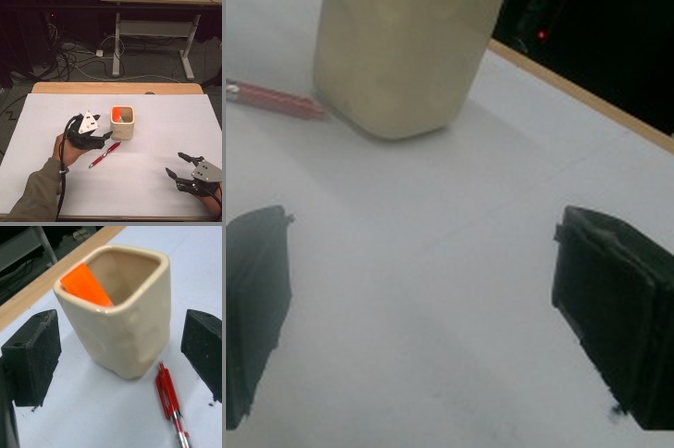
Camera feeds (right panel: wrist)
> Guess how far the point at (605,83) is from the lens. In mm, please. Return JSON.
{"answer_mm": 1710}
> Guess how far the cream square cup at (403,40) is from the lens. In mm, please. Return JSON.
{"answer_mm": 238}
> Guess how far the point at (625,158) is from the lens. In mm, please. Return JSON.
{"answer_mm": 379}
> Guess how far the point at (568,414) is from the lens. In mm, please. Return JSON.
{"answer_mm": 181}
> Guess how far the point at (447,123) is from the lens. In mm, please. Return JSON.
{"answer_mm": 306}
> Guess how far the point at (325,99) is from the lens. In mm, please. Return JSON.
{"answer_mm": 292}
